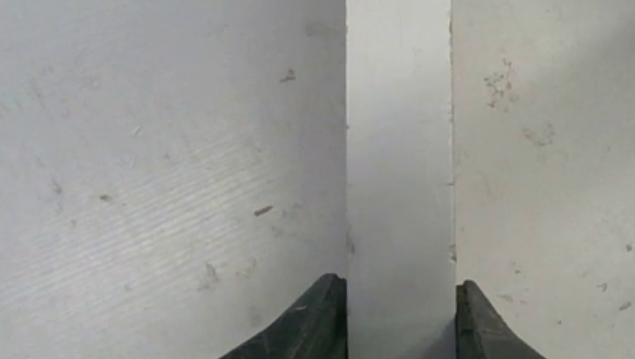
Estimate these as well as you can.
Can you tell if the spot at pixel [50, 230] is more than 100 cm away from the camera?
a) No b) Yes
a
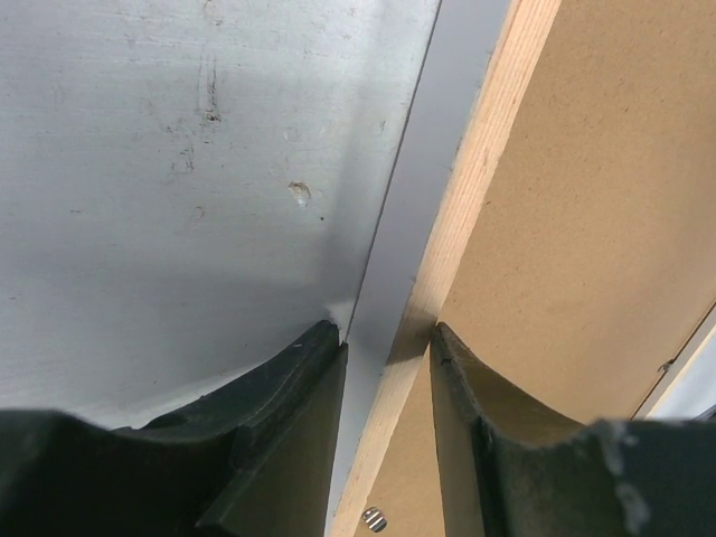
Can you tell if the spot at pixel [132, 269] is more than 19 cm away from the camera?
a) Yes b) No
b
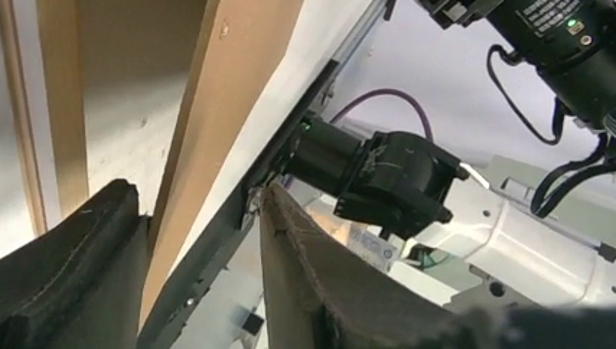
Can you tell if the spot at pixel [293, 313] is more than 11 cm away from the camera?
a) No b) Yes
a
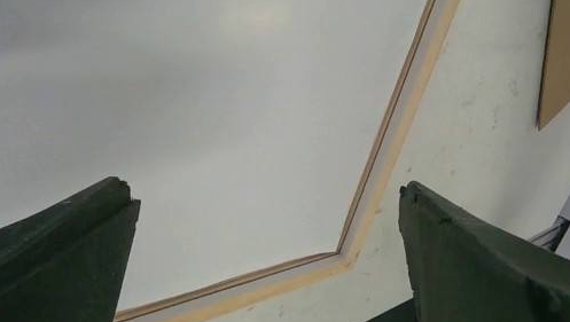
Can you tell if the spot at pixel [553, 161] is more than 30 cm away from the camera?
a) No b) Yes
b
